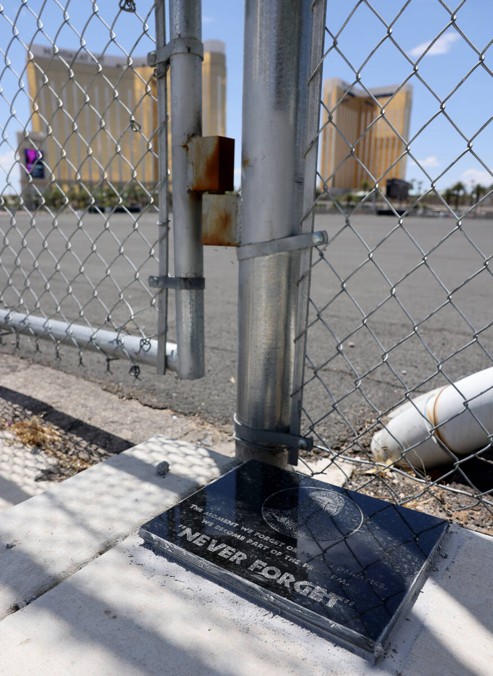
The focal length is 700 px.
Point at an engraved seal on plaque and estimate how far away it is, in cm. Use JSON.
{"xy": [312, 513], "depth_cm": 80.7}
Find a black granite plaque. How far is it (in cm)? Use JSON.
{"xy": [304, 550], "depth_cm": 74.3}
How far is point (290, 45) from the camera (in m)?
0.786
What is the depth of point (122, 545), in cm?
76.5
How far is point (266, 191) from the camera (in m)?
0.823
